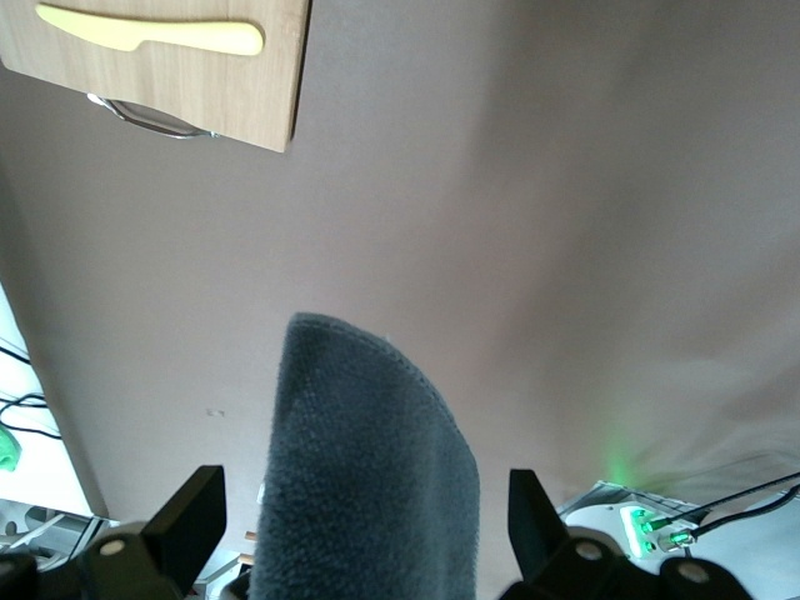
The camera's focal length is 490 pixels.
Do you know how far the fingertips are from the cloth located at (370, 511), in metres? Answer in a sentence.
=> Right now, the cloth located at (370, 511) is 0.031m from the gripper tips.
